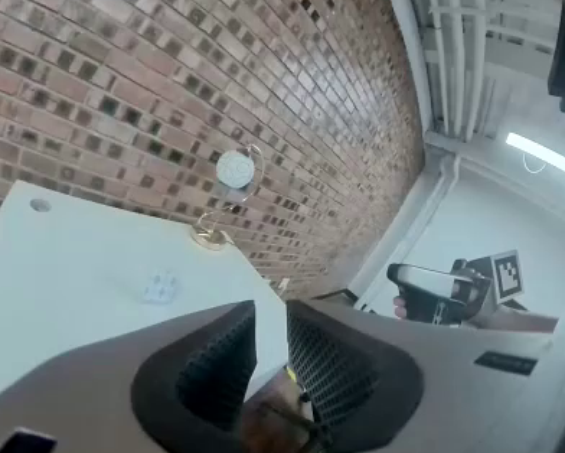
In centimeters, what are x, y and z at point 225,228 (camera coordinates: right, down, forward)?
(-27.3, 1.4, 102.9)

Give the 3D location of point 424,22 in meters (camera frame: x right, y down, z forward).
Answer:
(1.365, -1.807, 1.271)

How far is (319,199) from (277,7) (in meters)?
1.099

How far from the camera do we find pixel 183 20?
0.424 metres

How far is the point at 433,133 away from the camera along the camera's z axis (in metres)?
2.316

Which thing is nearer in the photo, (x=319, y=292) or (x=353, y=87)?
(x=353, y=87)

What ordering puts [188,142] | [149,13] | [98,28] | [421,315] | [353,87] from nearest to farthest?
[421,315], [98,28], [149,13], [188,142], [353,87]

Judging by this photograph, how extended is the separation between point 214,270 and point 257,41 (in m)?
0.814

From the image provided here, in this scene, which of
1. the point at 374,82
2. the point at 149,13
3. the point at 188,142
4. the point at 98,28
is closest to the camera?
the point at 98,28

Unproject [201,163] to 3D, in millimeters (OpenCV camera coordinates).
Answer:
(-306, -230, 756)

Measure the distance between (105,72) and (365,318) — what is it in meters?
0.743

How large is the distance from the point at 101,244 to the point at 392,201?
9.633 feet

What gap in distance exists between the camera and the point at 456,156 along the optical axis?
221.5 cm

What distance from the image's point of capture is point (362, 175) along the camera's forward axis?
166.8 cm

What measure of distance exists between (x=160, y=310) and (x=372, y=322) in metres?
0.481

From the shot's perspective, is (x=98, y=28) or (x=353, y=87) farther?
(x=353, y=87)

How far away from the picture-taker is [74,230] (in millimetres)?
413

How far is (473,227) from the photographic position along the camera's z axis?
2521 mm

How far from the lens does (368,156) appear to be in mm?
1569

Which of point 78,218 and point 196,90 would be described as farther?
point 196,90

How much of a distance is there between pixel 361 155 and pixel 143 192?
140.0 cm

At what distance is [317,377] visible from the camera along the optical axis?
0.086 meters

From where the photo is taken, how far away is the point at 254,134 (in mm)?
828
